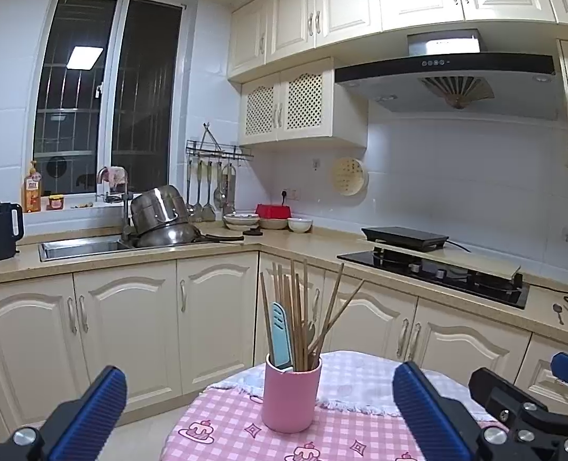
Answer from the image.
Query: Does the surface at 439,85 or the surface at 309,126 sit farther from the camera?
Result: The surface at 309,126.
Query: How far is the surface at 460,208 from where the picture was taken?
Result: 1.39m.
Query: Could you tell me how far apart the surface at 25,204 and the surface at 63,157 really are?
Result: 0.33m.
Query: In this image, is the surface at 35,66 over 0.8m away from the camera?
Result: Yes.
